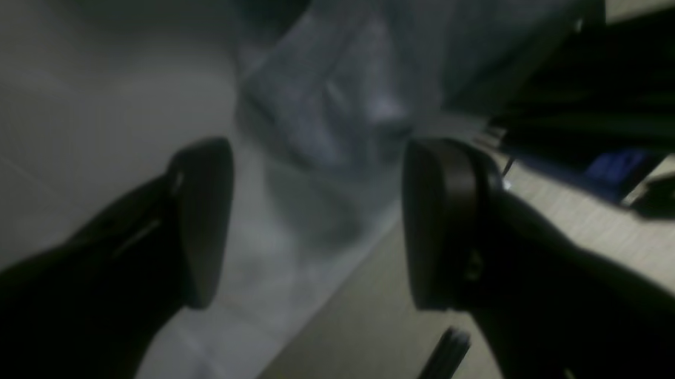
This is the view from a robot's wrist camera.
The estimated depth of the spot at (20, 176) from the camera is 17 centimeters.
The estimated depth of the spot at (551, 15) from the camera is 17 centimeters.
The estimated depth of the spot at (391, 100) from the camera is 17 centimeters.
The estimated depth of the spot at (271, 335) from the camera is 20 centimeters.
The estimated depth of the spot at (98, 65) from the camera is 16 centimeters.
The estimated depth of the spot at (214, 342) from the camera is 20 centimeters.
